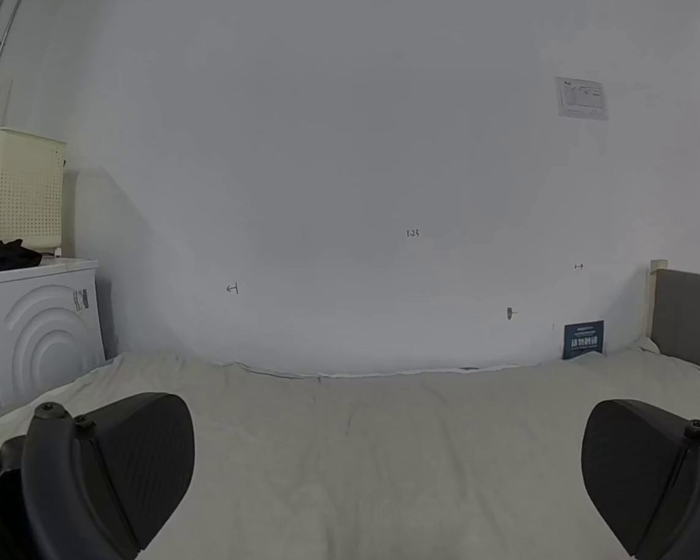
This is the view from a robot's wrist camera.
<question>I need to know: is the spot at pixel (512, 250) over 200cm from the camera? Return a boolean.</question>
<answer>False</answer>
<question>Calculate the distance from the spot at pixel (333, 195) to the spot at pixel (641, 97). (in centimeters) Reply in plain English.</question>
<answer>From the spot at pixel (333, 195) to the spot at pixel (641, 97) it is 133.1cm.</answer>
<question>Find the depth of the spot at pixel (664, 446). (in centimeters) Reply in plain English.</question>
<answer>From the lens, the spot at pixel (664, 446) is about 4.8cm away.</answer>
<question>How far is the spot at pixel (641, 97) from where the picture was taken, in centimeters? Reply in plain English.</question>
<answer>Seen from the camera, the spot at pixel (641, 97) lies at a depth of 93.6cm.</answer>
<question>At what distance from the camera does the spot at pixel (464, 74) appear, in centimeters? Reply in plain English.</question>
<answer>The distance between the lens and the spot at pixel (464, 74) is 103.3cm.</answer>
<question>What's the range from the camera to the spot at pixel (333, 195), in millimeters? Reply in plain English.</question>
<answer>The distance from the camera to the spot at pixel (333, 195) is 1152mm.</answer>
